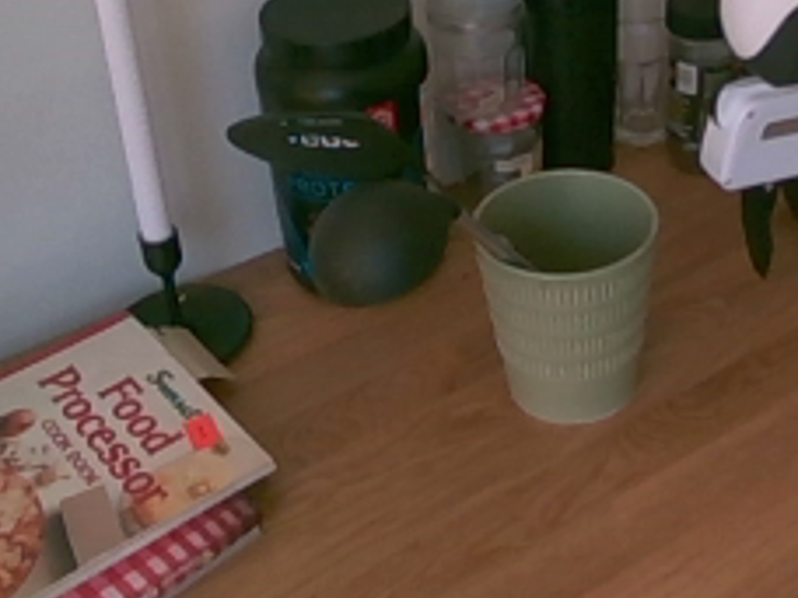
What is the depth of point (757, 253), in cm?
106.6
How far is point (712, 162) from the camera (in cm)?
100.5
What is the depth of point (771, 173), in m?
1.015
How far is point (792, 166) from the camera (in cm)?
102.0
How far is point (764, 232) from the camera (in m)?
1.053
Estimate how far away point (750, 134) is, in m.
0.987
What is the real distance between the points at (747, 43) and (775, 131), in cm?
16.3
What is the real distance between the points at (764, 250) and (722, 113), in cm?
13.6
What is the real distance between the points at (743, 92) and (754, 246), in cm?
14.7
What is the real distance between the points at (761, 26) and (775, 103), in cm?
15.6
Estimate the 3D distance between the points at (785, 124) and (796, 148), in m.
0.024
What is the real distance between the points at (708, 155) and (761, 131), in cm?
4.3
